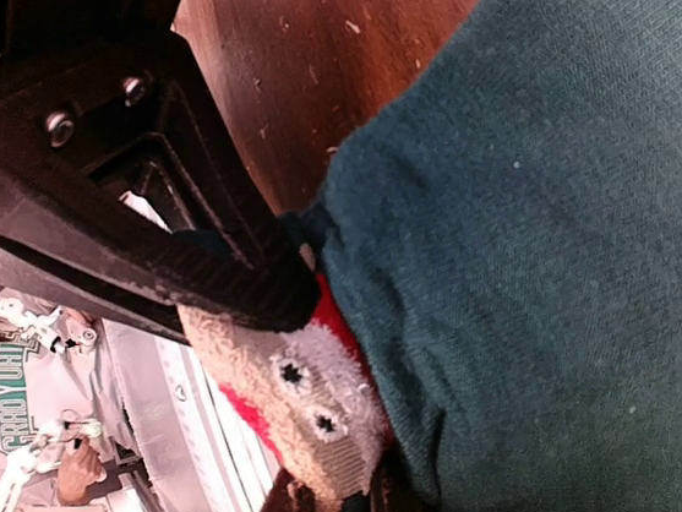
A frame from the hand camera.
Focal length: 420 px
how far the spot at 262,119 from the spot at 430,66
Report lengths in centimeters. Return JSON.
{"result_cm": 6.6}
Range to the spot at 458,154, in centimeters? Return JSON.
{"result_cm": 6.3}
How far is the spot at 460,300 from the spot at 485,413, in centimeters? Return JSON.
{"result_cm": 2.0}
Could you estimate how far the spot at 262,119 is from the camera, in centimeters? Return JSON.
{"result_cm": 11.9}
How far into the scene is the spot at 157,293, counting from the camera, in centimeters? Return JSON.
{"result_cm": 7.3}
